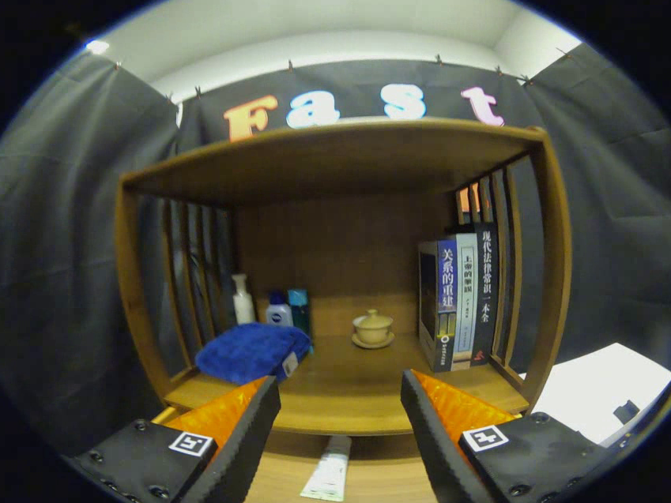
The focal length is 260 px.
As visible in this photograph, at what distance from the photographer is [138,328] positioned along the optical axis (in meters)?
0.28

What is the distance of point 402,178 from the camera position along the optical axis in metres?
0.49

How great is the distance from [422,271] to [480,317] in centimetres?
16.3

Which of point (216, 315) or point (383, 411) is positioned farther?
point (216, 315)

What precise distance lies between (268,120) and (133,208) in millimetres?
1118

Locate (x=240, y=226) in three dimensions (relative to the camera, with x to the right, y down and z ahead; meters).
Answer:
(-0.254, -0.081, 0.661)

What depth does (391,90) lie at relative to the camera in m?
1.17

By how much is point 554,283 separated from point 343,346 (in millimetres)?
459

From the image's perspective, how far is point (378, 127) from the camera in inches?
10.65

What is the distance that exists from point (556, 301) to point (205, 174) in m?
0.52

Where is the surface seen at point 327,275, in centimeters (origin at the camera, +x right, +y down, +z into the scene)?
(-1.9, 6.6, 63.1)

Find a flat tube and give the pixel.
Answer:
(329, 471)

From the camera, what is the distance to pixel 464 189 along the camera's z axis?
55.0 centimetres

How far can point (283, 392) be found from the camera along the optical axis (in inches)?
13.95

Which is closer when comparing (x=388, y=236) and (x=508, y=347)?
(x=508, y=347)

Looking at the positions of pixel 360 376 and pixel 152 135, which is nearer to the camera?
pixel 360 376

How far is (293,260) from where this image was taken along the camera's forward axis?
2.106 ft

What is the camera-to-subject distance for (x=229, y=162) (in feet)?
1.10
